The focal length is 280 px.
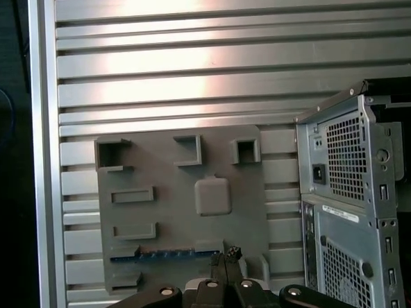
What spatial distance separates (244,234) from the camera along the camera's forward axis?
359 mm

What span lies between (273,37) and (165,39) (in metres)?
0.15

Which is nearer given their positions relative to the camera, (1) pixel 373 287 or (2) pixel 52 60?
(1) pixel 373 287

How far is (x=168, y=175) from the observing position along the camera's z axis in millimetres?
362

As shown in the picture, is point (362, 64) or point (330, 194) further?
point (362, 64)

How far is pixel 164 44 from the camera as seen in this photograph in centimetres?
37.7

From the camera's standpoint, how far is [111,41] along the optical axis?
14.88 inches

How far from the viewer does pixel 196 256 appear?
34.0cm

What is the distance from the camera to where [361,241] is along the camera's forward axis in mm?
216

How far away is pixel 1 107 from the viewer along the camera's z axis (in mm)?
1226

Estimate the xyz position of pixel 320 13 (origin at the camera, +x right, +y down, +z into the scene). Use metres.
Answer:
(0.158, -0.193, 0.376)

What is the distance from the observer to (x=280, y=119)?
37.0 cm

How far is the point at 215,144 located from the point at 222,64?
0.359 ft

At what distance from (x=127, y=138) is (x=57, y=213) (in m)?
0.14

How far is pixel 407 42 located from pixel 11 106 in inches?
56.32

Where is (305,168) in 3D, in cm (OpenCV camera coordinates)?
(13.0, 1.8, 35.5)

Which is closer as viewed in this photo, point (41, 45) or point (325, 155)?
point (325, 155)
